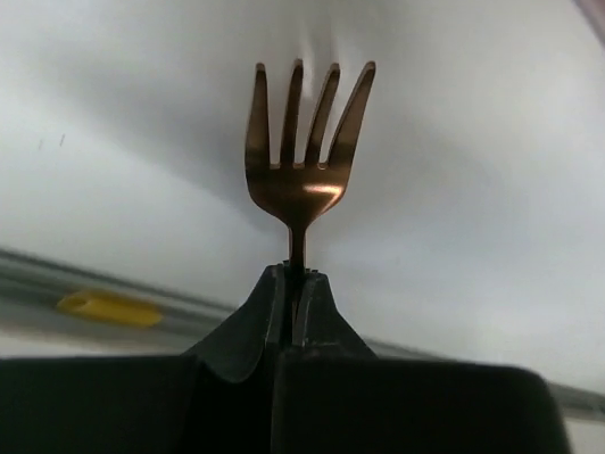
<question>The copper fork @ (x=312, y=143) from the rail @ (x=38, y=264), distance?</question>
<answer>The distance is about 11.0cm.</answer>
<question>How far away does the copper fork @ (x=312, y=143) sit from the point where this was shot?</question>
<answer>That's 11.7cm.</answer>
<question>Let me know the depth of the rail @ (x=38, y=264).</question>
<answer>About 15.8cm.</answer>
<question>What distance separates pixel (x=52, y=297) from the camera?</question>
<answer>It's about 17.8cm away.</answer>
